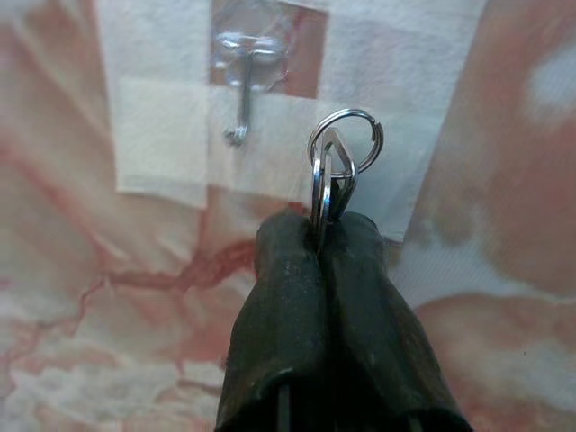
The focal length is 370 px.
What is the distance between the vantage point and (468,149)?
0.10 metres

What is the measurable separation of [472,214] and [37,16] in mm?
136

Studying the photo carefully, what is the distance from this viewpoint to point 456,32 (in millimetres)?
83

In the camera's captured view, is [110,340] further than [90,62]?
Yes

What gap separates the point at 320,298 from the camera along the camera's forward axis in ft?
0.22

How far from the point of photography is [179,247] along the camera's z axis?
141mm

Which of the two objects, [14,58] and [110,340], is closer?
[14,58]

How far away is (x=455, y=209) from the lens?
0.344ft

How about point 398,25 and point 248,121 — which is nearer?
point 398,25

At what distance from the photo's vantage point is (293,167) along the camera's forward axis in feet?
0.35

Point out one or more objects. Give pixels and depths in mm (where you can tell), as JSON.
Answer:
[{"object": "hook", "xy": [245, 99], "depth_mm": 103}, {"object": "key ring", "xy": [345, 142]}]

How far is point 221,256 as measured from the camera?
0.14m

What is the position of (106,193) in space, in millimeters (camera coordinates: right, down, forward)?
(-68, -8, 134)

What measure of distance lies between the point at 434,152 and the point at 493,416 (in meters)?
0.12

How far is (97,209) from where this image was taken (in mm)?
140

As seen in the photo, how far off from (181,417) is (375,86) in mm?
229

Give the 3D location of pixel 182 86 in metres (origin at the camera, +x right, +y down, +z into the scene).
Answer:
(-0.031, -0.037, 0.105)
